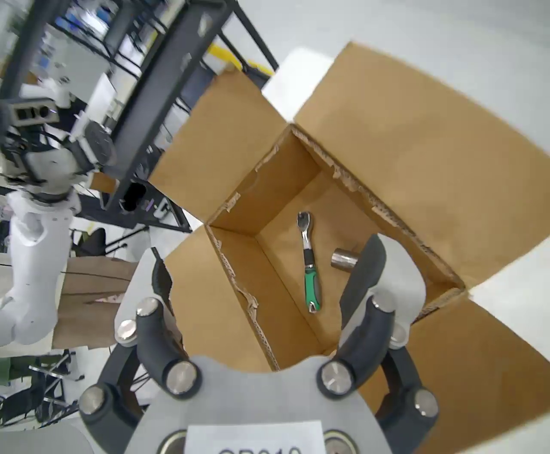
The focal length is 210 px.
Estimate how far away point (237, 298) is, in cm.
31.8
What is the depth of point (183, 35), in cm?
63.9
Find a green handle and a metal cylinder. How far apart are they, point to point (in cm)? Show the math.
Green handle: at (312, 281), depth ≈ 39.3 cm
Metal cylinder: at (344, 260), depth ≈ 35.6 cm
Offset in the image plane ≈ 6.6 cm
Depth offset = 39.3 - 35.6 = 3.7 cm
Distance = √(offset in the image plane² + depth offset²) = √(6.6² + 3.7²) = 7.6 cm
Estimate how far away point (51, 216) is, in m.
0.35
